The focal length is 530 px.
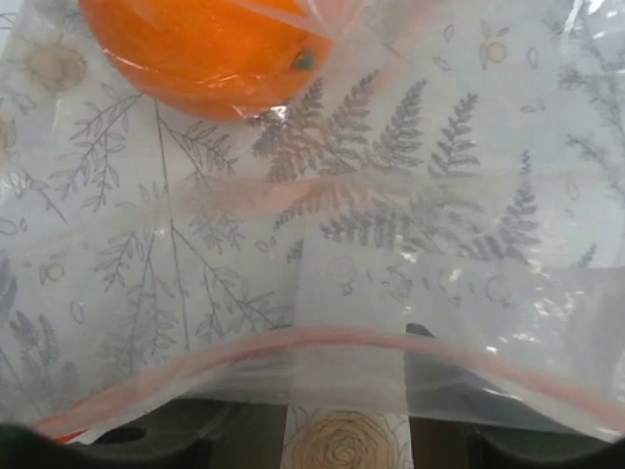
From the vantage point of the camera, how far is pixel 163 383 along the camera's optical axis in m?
0.181

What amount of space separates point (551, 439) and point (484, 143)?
0.145 meters

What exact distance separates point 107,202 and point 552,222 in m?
0.160

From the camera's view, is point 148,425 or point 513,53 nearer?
point 148,425

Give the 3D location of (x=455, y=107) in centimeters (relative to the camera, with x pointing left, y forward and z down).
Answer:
(-5.3, 19.7, -4.7)

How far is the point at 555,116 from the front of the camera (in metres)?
0.196

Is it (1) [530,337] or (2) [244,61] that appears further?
(1) [530,337]

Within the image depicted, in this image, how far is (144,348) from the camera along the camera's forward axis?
0.187m

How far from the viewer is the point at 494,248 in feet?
0.621

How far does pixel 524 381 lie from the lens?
18.2 cm

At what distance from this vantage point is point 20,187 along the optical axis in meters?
0.195

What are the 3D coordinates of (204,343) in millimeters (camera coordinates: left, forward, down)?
(37, 186, 38)

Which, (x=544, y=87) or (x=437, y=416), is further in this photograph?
(x=544, y=87)

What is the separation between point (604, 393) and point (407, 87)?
13.3cm

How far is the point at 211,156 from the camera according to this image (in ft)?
0.638

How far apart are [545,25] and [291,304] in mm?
143

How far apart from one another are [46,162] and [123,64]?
0.181 feet

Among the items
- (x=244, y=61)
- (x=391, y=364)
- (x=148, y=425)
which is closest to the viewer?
(x=148, y=425)

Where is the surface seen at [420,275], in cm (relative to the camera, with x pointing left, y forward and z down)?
(-3.9, 18.8, 1.5)

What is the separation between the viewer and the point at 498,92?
197 mm

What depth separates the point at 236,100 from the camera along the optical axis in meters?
0.173

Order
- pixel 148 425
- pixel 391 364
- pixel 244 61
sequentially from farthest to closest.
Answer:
pixel 391 364, pixel 244 61, pixel 148 425

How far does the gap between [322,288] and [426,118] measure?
0.074 m
